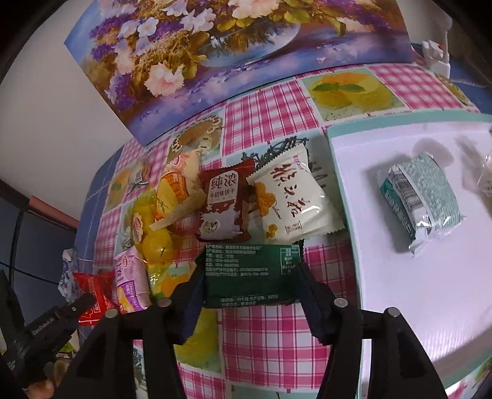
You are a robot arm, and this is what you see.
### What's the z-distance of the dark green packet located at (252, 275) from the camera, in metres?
0.115 metres

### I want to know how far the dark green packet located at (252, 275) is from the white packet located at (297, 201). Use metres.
0.067 metres

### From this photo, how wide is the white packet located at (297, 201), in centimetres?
5.4 centimetres

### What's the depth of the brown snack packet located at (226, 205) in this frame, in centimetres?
16.6 centimetres

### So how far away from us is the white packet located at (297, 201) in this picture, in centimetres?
14.5 centimetres

